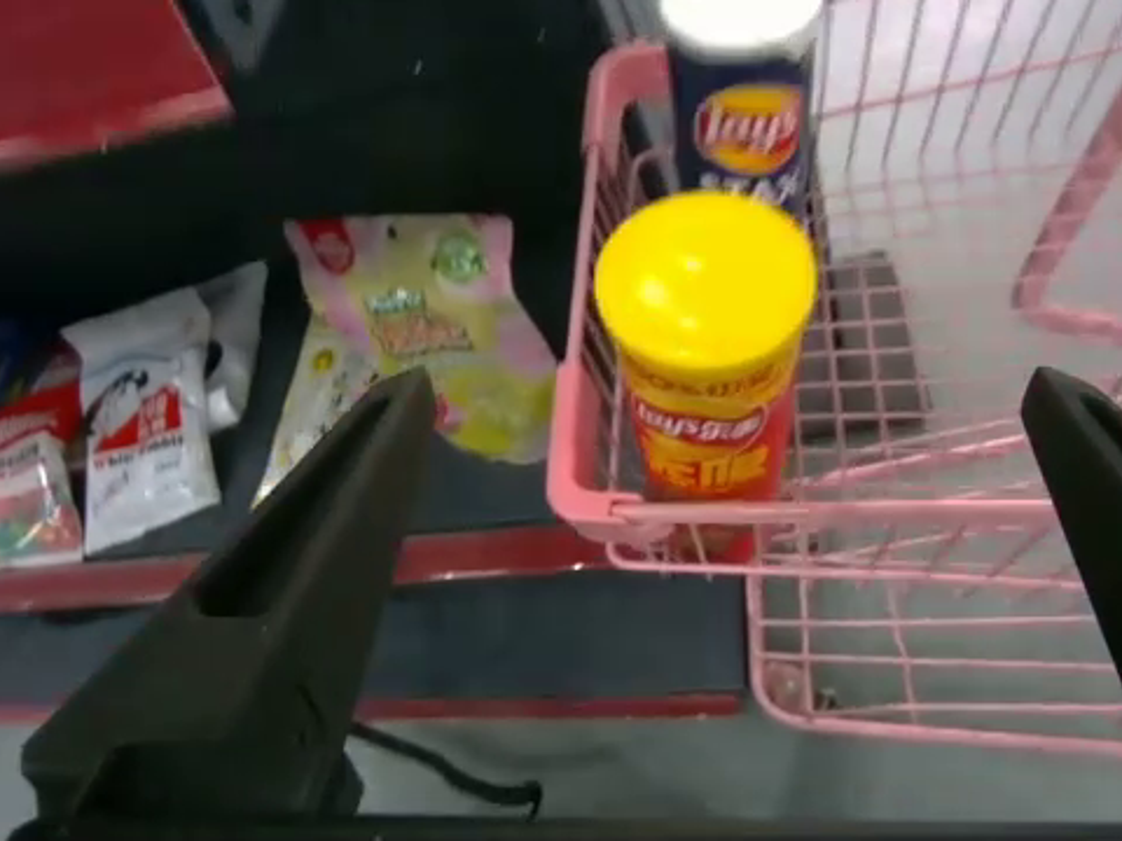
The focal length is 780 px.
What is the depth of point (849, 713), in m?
0.874
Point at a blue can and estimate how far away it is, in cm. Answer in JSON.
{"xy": [739, 50], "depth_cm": 31.3}
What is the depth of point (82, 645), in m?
1.160
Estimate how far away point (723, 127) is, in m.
0.350
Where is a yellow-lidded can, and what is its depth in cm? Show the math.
Location: (707, 267)
Edges: (618, 345), (798, 345)
Span in pixels = 798 - 618 = 180 px
Actual span: about 5.6 cm
Distance = focal length * actual span / span in pixels = 780 * 5.6 / 180 = 24.3 cm
